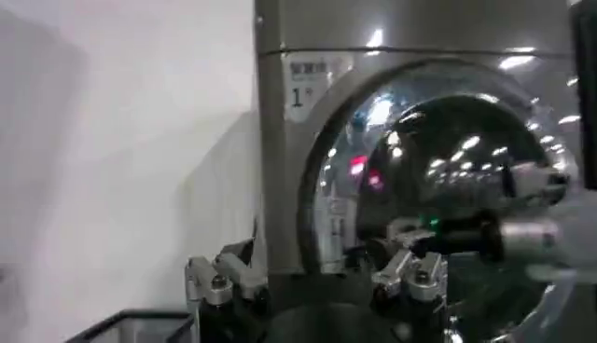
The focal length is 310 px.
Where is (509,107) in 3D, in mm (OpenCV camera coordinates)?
(406, -131, 590)

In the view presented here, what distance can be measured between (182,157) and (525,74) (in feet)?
3.59

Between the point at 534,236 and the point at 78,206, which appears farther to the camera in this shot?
the point at 78,206

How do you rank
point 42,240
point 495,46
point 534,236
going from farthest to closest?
point 42,240 > point 495,46 > point 534,236

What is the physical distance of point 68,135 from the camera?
1149 mm

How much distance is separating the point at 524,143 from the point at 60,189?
143.7 centimetres

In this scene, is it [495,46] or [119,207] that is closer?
[495,46]

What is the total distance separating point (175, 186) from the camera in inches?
46.87

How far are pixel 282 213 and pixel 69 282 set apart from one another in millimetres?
1035

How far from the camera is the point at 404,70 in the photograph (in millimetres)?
553

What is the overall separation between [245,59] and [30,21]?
81.0 cm

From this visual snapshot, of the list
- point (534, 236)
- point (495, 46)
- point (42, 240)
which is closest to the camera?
point (534, 236)

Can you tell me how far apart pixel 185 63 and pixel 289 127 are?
91.1cm

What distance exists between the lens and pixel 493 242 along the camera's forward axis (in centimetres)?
41.1

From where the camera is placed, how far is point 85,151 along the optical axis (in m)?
1.15

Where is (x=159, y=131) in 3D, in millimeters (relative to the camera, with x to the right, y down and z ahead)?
(-548, -170, 1198)

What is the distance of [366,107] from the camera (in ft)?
1.78

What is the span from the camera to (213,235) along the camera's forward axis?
1.20 metres

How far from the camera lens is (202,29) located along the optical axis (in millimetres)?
1259

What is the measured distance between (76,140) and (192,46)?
0.57 meters

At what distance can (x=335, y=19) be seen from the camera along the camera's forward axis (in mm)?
540

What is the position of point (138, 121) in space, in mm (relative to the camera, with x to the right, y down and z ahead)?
(-625, -209, 1191)

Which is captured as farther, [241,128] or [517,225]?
[241,128]
